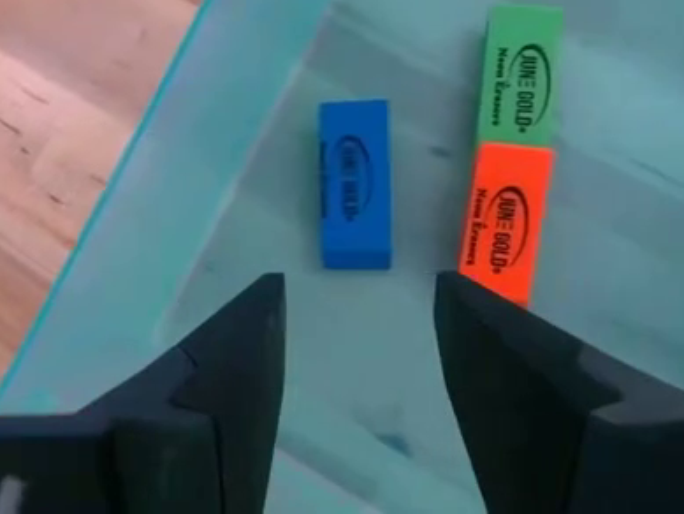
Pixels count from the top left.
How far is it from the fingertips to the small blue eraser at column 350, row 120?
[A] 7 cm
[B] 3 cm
A
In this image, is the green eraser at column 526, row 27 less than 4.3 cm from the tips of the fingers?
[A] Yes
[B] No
B
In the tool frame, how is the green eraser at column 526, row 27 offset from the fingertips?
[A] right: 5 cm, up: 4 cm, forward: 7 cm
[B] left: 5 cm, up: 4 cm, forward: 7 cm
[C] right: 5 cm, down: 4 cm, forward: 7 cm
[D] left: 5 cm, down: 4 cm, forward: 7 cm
A
